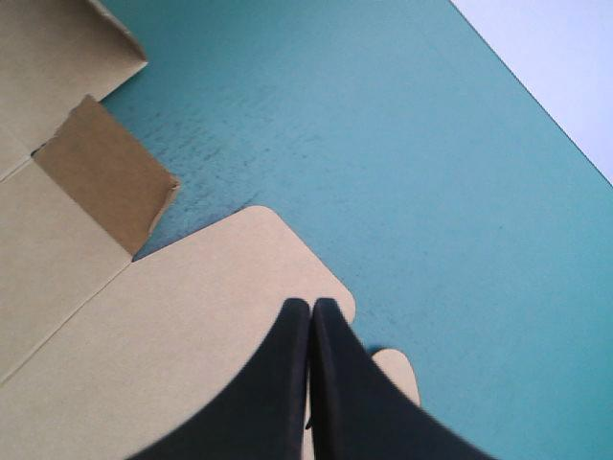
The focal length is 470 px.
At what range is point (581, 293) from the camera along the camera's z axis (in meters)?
0.48

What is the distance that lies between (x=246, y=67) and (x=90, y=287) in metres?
0.21

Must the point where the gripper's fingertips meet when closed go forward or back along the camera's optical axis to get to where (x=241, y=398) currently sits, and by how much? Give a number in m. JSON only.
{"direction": "back", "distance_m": 0.047}

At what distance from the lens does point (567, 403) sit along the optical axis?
45.6cm

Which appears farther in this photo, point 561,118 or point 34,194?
point 561,118

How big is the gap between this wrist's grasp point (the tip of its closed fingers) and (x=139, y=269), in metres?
0.25

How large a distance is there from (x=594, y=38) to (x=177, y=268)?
1.676ft

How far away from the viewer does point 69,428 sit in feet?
1.02

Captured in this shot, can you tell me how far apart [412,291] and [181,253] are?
0.656 ft

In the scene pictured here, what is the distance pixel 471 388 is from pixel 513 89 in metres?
0.30

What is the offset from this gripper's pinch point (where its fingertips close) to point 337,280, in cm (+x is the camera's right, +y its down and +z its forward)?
(2.5, 2.8, 27.0)

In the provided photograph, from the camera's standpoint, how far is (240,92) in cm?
38.5

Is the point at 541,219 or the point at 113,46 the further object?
the point at 541,219

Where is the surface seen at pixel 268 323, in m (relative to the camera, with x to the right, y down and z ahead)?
(-0.029, 0.090, 0.367)

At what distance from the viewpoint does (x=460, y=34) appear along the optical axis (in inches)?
18.70

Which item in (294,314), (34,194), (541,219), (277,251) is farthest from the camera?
(541,219)

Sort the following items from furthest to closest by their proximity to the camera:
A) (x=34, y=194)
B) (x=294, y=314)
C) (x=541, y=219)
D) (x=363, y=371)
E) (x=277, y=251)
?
(x=541, y=219) > (x=277, y=251) > (x=34, y=194) > (x=294, y=314) > (x=363, y=371)

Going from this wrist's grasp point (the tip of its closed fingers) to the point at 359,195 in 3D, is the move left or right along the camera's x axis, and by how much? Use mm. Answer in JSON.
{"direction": "right", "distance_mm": 46}

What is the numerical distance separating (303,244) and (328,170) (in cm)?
6.8

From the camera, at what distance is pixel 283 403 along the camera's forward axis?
74mm

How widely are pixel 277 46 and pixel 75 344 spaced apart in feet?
0.91

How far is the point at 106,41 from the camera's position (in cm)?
35.0

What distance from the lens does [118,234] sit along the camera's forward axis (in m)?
0.33

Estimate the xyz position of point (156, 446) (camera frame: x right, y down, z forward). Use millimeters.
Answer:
(-19, 30, 61)

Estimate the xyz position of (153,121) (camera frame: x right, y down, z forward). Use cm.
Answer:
(-11.4, -6.5, 35.8)

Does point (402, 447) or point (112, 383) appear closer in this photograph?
point (402, 447)

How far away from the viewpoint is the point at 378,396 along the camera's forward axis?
0.08 meters
